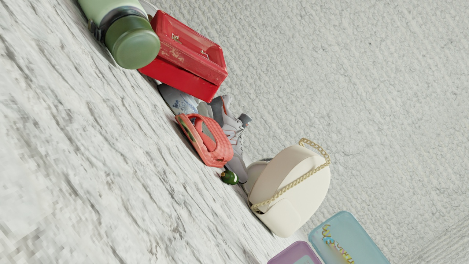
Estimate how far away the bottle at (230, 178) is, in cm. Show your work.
Edge pixels: (220, 178), (238, 178)
Actual span parallel to the image plane ≈ 3.5 cm
Span in pixels = 238 - 220 = 18 px
Focal length ≈ 340 px
Depth = focal length · actual span / span in pixels = 340 · 3.5 / 18 = 66.1 cm
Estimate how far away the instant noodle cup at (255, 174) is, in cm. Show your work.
Edge pixels: (271, 157), (247, 194)
Actual span parallel to the image plane ≈ 12.1 cm
Span in pixels = √((271 - 247)² + (194 - 157)²) = 44 px
Depth = focal length · actual span / span in pixels = 340 · 12.1 / 44 = 93.5 cm
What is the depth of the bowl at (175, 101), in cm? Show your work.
Edge pixels: (157, 86), (198, 104)
Actual span parallel to the image plane ≈ 9.3 cm
Span in pixels = √((198 - 157)² + (104 - 86)²) = 45 px
Depth = focal length · actual span / span in pixels = 340 · 9.3 / 45 = 70.3 cm
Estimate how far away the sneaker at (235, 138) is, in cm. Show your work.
Edge pixels: (202, 101), (244, 183)
Actual span parallel to the image plane ≈ 23.3 cm
Span in pixels = √((244 - 202)² + (183 - 101)²) = 92 px
Depth = focal length · actual span / span in pixels = 340 · 23.3 / 92 = 86.1 cm
